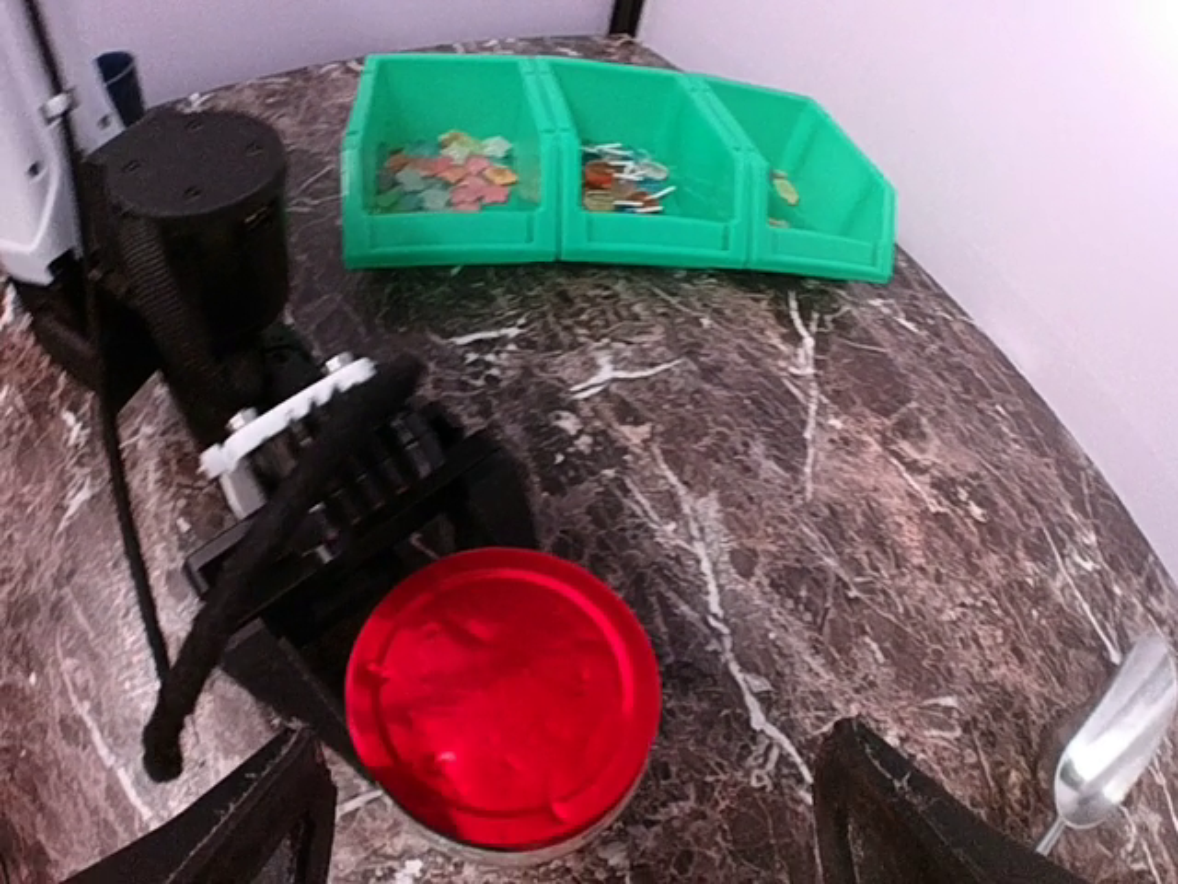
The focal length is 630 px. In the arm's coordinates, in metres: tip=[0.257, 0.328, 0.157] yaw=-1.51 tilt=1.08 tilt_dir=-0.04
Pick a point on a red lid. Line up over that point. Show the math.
Red lid: at (501, 695)
Where the gripper would land: (556, 774)
Offset right in the picture: about -0.011 m
Offset up in the picture: about 0.015 m
Picture right, in the arm's axes = (cos(yaw), sin(yaw)) = (cos(-1.51), sin(-1.51)) = (0.061, -0.998)
Picture up, in the arm's axes = (-sin(yaw), cos(yaw)) = (0.998, 0.061)
Move = offset right * picture right + offset up * picture up = -0.011 * (0.061, -0.998) + 0.015 * (0.998, 0.061) = (0.014, 0.012) m
Goal = tip + move = (0.257, 0.328) + (0.014, 0.012) = (0.271, 0.340) m
Length of the move = sqrt(0.014^2 + 0.012^2) = 0.018 m
Lined up to begin with (within 0.02 m)? 0.018 < 0.02, so yes
